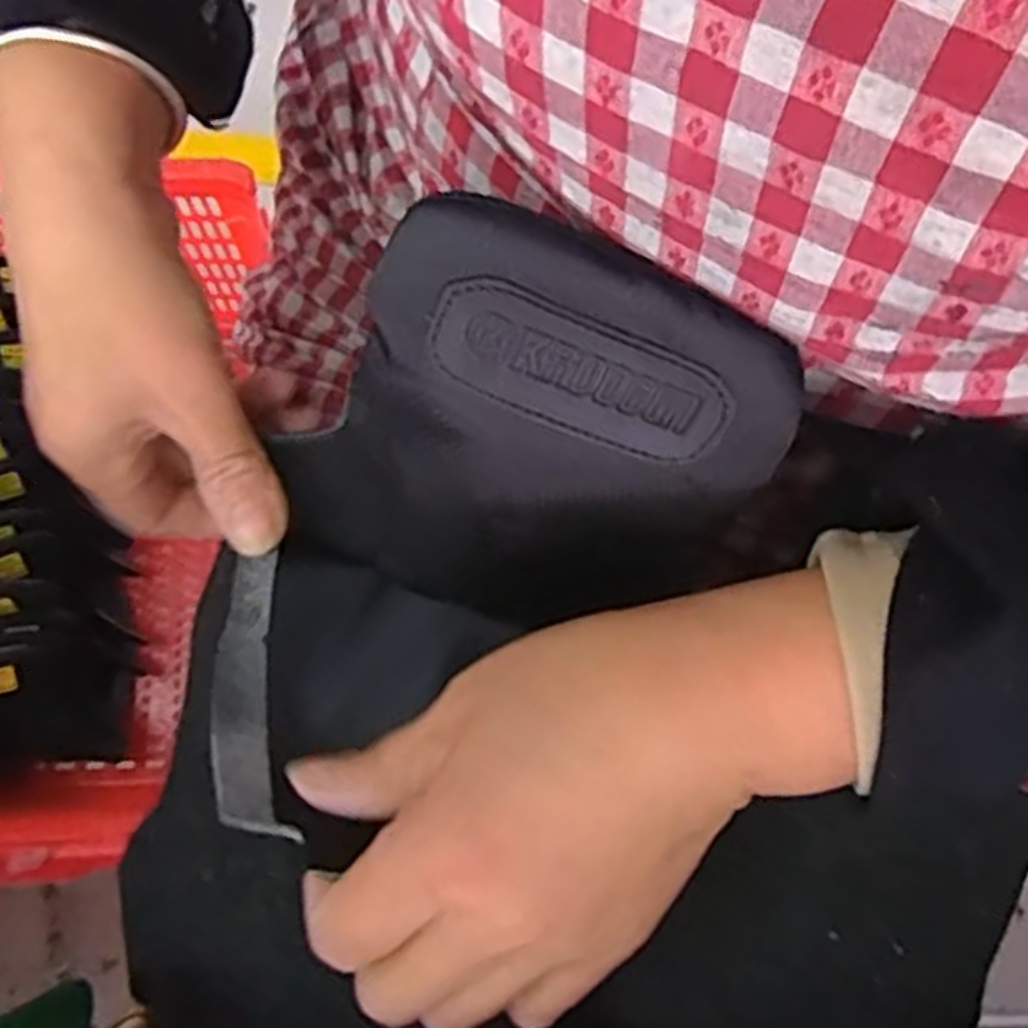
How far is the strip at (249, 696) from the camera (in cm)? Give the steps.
Edges: (237, 557), (262, 835)
Real size ≈ 8.9 cm
Apparent size = √((262 - 237)² + (835 - 557)²) = 279 px
Focal length ≈ 980 px
Depth = focal length × real size / apparent size = 980 × 8.9 / 279 = 31.3 cm
